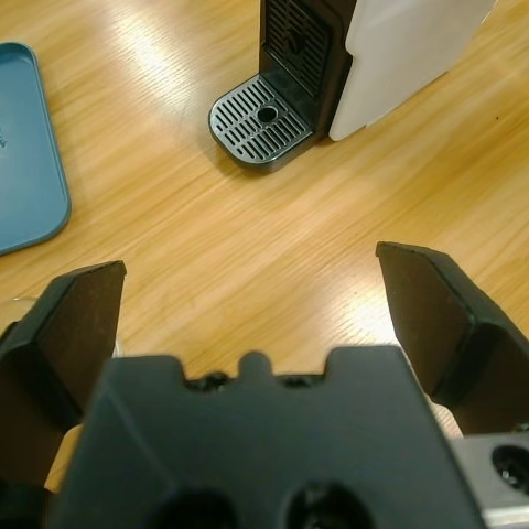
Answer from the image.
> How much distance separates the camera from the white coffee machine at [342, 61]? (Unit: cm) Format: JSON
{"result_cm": 23.2}
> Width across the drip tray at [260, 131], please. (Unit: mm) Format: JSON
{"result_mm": 87}
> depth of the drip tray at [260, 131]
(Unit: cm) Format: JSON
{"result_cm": 30.1}
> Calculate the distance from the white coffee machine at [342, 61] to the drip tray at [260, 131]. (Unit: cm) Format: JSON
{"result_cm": 9.1}
